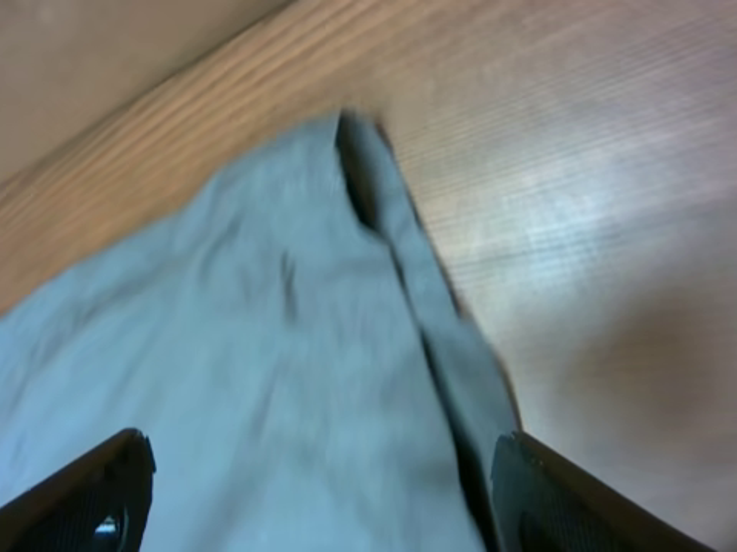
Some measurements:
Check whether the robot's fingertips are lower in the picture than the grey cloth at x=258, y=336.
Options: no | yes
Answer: yes
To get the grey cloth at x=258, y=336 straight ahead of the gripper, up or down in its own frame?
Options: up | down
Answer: down
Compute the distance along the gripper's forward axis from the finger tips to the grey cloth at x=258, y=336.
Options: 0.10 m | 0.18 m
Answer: 0.18 m
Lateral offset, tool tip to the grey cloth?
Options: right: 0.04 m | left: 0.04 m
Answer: left: 0.04 m
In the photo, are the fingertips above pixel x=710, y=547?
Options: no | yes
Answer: yes
